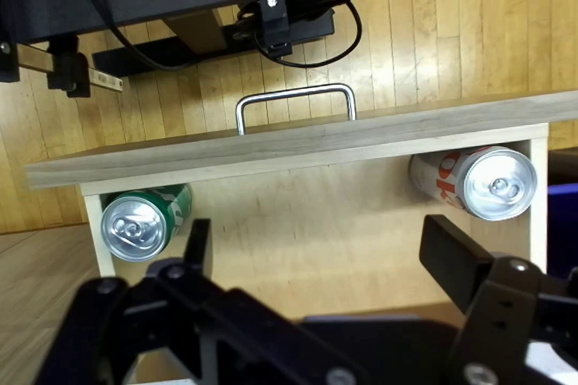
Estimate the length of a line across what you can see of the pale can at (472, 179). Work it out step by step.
Actual size ~ 5.4 cm
Opposite edges: (470, 147), (475, 217)
Size in the image = sqrt((475 - 470)**2 + (217 - 147)**2) = 70 px
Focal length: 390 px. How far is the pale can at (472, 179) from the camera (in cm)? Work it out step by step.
Distance from the camera = focal length * actual size / size in the image = 390 * 5.4 / 70 = 30.1 cm
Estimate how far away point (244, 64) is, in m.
1.055
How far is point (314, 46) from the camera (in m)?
1.041
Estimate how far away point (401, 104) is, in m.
1.060
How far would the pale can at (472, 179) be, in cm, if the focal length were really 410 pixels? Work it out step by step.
Distance from the camera = focal length * actual size / size in the image = 410 * 5.4 / 70 = 31.6 cm
